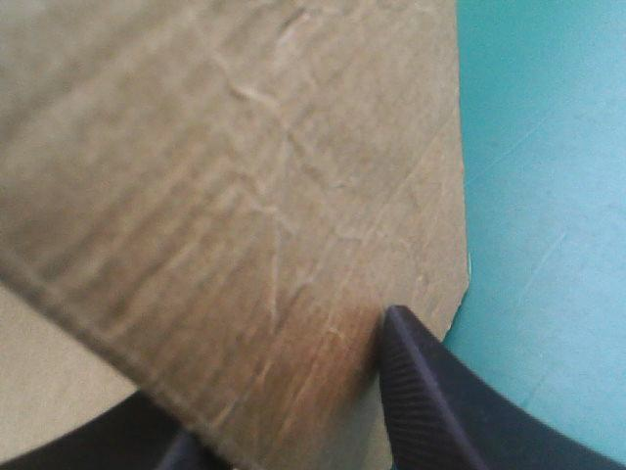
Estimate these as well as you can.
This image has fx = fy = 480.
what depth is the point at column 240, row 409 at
7.6 cm

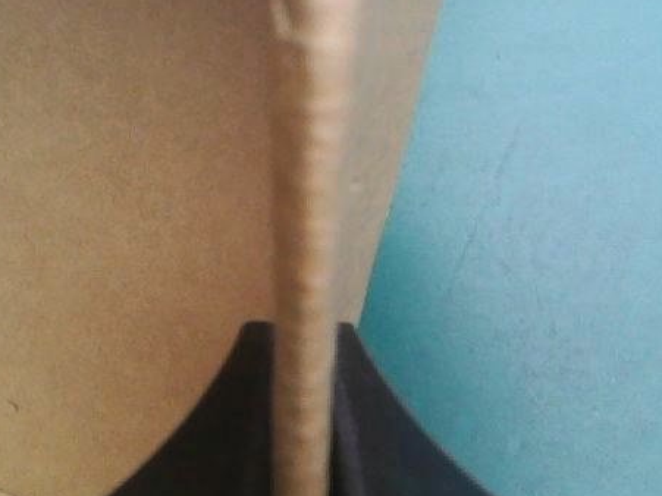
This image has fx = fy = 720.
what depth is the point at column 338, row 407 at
9.4 cm

